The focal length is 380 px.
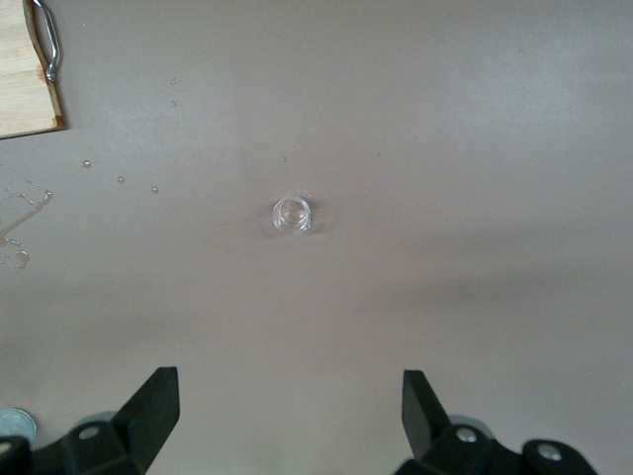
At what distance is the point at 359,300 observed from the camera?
576 mm

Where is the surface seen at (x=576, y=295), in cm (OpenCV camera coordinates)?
(38.8, 8.5, 57.3)

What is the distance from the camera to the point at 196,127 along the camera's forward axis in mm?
526

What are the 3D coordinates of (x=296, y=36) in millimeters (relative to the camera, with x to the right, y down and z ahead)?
(-30, -268, 502)

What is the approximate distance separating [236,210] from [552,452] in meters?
0.50

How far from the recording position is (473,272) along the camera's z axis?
0.57 meters

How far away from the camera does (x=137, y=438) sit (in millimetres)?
116

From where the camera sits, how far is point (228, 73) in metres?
0.51

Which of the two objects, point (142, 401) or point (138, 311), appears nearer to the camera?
point (142, 401)

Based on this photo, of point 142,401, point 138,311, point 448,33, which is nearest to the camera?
point 142,401

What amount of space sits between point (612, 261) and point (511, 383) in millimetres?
238

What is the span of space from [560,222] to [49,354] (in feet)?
2.64

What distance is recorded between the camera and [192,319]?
1.918 feet

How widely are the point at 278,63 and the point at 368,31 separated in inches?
4.96

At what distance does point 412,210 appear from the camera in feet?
1.80

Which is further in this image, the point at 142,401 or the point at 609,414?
the point at 609,414

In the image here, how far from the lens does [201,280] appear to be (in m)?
0.57
